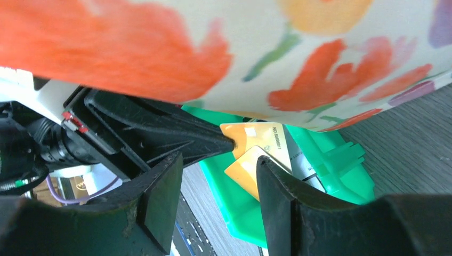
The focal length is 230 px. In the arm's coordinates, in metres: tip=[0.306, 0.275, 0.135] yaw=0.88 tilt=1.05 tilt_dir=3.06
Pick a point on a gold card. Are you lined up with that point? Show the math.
Gold card: pixel (263, 133)
Going straight down, the gripper lands at: (271, 148)
Gap right in the picture ≈ -0.004 m
Gap up in the picture ≈ 0.012 m
Picture right, in the arm's axes = (cos(yaw), sin(yaw)) = (cos(0.88), sin(0.88)) = (0.637, 0.771)
Picture up, in the arm's axes = (-sin(yaw), cos(yaw)) = (-0.771, 0.637)
Move = gap right · picture right + gap up · picture up = -0.004 · (0.637, 0.771) + 0.012 · (-0.771, 0.637) = (-0.012, 0.005) m
Target = tip + move = (0.306, 0.275) + (-0.012, 0.005) = (0.294, 0.280) m
Length of the move = √((-0.012)² + 0.005²) = 0.013 m
Lined up (within 0.02 m)? 0.013 < 0.02, so yes
